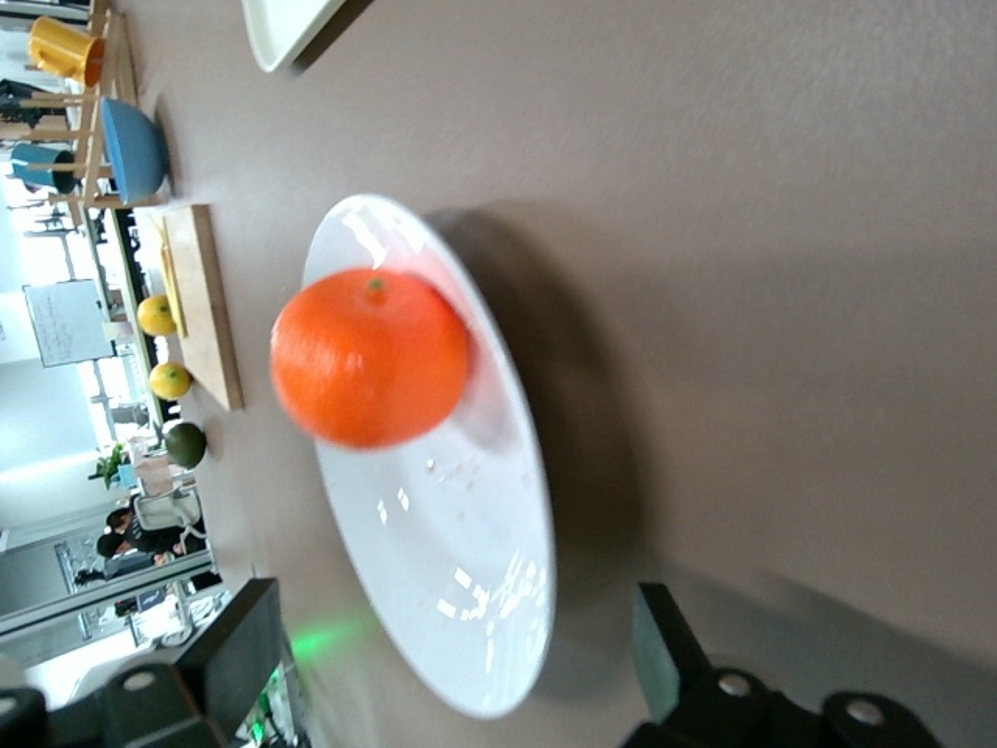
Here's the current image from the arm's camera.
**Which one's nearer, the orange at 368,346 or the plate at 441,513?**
the orange

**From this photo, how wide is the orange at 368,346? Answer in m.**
0.072 meters

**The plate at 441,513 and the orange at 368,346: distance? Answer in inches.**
4.3 inches

